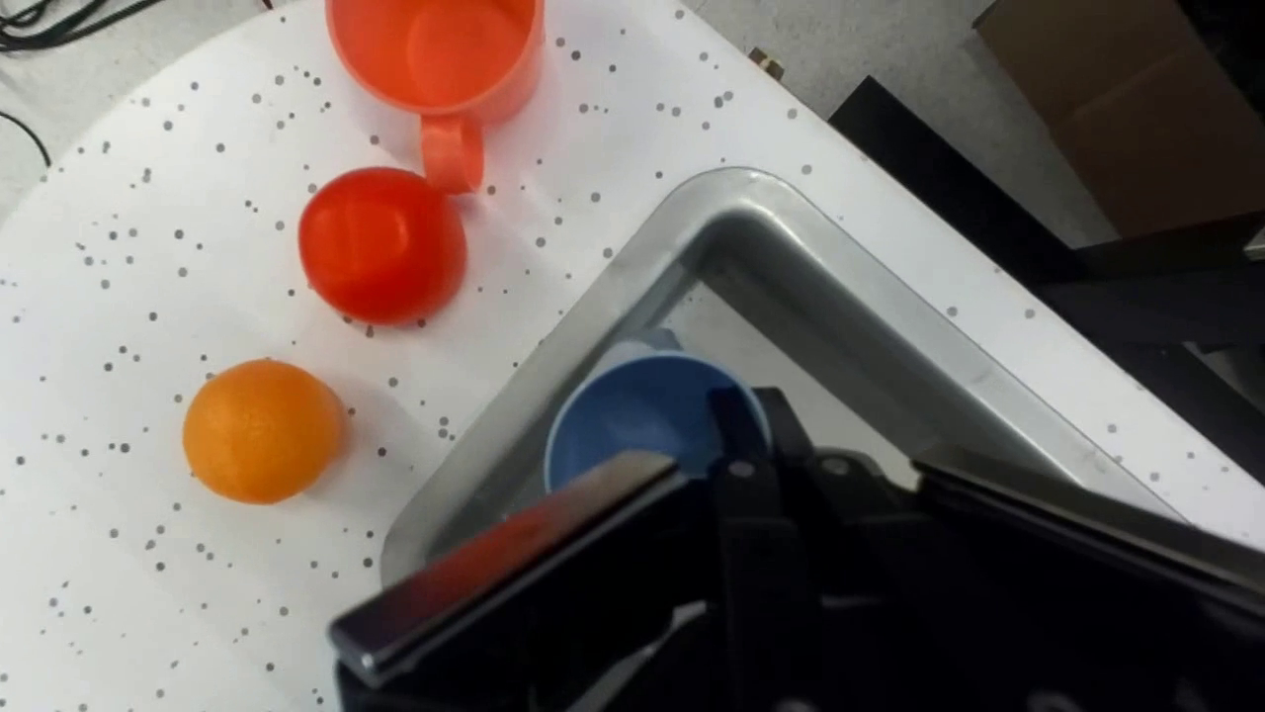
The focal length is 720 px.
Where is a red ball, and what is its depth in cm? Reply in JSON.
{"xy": [381, 245], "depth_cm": 19.6}
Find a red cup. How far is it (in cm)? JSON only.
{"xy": [435, 49], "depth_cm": 22.4}
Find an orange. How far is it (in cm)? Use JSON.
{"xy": [259, 430], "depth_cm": 20.2}
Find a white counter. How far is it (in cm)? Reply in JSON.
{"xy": [119, 553], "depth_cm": 23.7}
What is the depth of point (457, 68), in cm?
22.5
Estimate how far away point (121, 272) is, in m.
0.236
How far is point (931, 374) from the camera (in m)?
0.235
